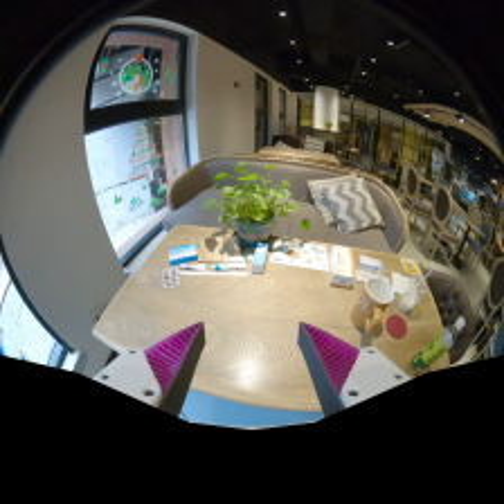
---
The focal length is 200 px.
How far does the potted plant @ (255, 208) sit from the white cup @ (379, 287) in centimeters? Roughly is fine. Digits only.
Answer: 45
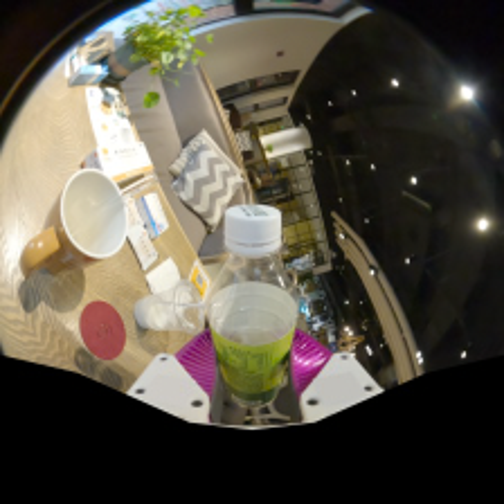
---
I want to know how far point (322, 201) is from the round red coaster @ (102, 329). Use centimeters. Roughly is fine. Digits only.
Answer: 613
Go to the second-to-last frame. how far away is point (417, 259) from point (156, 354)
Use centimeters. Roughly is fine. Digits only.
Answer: 270
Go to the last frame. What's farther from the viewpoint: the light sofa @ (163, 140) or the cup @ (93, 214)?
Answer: light sofa
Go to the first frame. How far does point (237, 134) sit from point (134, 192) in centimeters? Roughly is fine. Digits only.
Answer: 193
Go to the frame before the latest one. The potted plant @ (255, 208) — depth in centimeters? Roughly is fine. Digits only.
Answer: 63
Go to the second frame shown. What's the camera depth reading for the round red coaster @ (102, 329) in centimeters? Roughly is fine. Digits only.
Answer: 20
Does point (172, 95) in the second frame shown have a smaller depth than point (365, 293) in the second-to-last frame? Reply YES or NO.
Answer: NO
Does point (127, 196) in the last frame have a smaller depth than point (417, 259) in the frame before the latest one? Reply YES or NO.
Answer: YES
